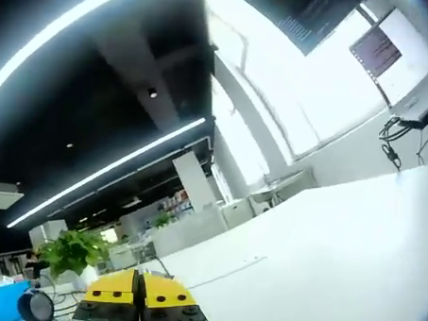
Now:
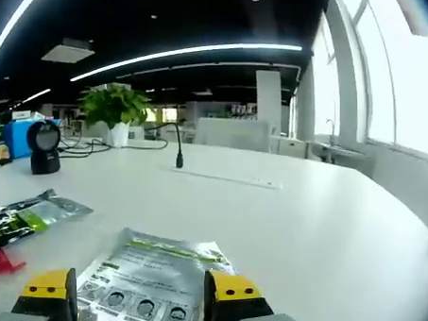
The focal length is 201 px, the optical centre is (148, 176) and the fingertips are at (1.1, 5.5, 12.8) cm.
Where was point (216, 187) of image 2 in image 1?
[223, 286]
